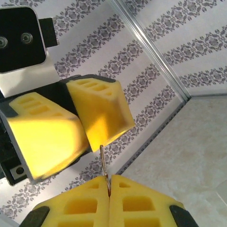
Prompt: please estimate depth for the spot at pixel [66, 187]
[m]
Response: 0.777

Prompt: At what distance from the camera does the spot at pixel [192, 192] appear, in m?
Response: 0.484

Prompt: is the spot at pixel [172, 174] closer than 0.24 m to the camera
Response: No

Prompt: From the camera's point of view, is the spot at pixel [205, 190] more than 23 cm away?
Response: Yes

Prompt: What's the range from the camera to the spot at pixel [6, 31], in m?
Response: 0.130

